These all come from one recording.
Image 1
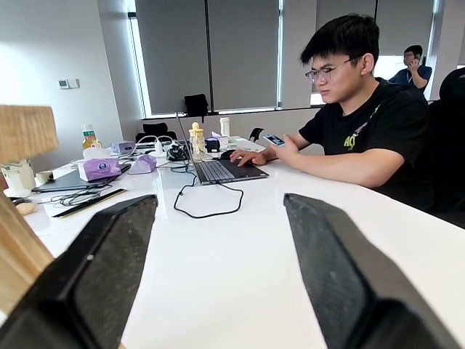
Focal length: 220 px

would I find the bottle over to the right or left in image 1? left
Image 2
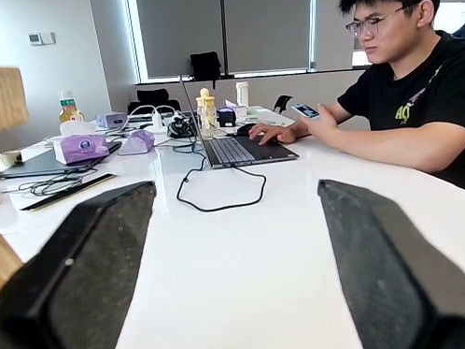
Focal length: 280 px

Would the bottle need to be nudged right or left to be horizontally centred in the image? right
